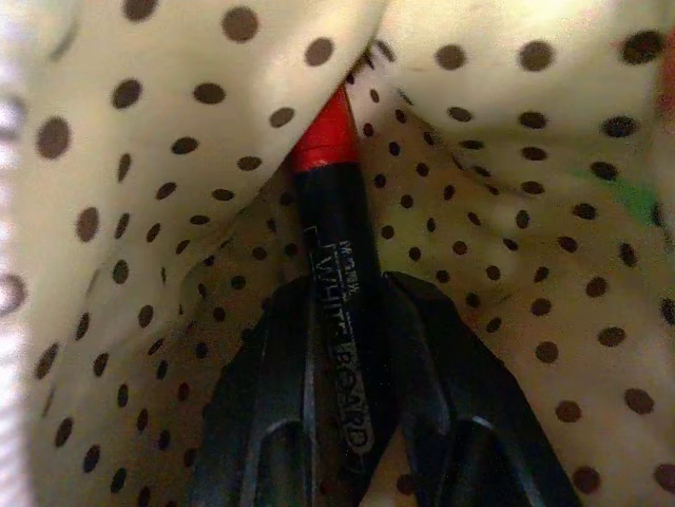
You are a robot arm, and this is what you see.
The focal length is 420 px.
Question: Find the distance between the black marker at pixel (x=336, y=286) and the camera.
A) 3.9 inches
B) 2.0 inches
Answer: A) 3.9 inches

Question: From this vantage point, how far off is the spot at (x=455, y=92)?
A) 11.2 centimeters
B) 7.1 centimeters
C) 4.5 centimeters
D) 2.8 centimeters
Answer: B) 7.1 centimeters

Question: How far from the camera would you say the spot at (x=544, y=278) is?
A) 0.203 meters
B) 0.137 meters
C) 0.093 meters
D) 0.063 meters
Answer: C) 0.093 meters

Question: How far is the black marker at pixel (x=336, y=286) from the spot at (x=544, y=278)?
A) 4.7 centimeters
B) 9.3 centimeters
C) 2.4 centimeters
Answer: A) 4.7 centimeters

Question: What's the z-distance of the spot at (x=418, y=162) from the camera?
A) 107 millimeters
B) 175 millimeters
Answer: A) 107 millimeters

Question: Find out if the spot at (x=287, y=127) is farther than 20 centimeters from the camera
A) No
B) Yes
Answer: A) No

